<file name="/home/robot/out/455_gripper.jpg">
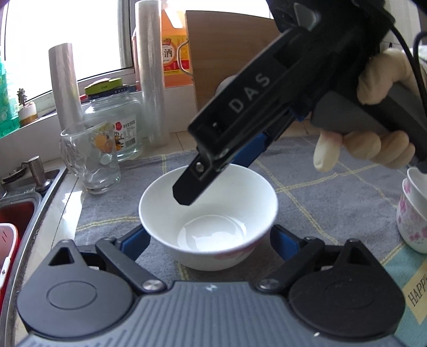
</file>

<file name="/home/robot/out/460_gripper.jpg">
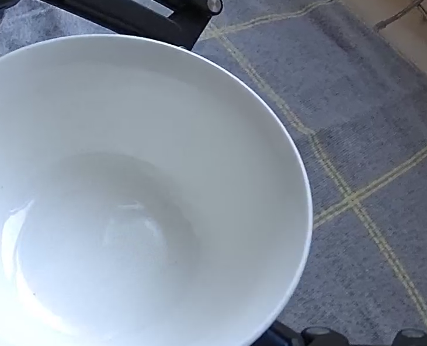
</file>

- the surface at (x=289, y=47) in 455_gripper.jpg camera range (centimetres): 7.1
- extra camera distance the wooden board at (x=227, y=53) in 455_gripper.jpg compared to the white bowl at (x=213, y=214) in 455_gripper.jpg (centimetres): 16.2
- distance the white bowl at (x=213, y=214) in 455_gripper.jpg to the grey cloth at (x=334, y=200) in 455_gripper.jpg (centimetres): 16.9
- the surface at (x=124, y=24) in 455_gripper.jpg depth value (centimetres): 39.5
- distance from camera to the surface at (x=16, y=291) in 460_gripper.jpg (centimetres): 11.4
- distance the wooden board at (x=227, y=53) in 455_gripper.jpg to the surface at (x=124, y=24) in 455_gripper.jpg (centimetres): 33.9
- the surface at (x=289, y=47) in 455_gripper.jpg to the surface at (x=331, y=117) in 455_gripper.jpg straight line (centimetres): 5.7
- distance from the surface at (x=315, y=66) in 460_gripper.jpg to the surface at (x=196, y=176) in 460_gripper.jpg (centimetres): 21.5
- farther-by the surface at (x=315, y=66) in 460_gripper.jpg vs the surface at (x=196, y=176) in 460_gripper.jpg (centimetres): 17.9
